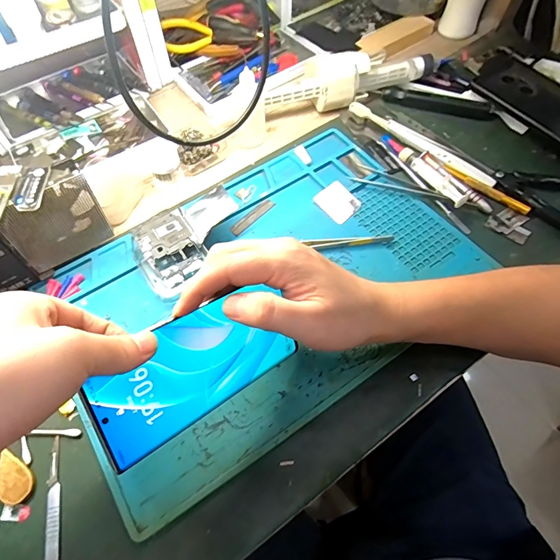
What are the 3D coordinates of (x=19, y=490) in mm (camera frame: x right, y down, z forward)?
(-191, 154, 255)

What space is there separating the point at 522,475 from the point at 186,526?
1046 mm

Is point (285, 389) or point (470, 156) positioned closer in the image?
point (285, 389)

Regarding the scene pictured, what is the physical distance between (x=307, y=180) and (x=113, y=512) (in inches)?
13.84

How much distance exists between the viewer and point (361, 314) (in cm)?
24.3

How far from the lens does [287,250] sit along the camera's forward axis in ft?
0.774

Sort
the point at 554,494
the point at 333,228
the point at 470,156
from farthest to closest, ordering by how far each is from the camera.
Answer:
the point at 554,494
the point at 470,156
the point at 333,228

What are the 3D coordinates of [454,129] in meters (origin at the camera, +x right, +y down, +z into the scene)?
(0.202, -0.174, 0.461)

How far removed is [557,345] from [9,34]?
0.582 meters

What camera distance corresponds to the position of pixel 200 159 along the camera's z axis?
0.436 meters

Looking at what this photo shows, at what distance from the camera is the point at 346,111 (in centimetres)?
47.7

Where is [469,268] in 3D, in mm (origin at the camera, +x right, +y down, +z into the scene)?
(175, -9, 363)

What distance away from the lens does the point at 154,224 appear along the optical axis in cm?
35.6

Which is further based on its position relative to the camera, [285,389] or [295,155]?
[295,155]

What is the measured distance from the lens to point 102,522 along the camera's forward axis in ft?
0.815

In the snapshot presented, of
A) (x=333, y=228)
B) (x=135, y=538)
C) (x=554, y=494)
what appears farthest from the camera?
(x=554, y=494)

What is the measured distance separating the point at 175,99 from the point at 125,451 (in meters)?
0.449

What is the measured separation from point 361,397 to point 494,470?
363 mm

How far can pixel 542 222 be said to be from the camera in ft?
1.270

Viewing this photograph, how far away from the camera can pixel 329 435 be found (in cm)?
28.3

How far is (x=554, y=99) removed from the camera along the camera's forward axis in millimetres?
466

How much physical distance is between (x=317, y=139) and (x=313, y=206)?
100mm

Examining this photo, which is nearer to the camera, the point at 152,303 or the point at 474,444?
the point at 152,303
